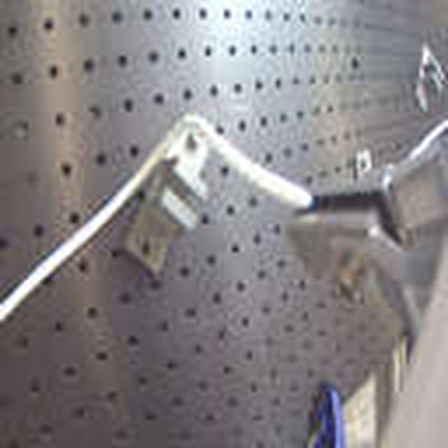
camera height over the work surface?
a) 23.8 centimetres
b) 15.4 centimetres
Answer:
a)
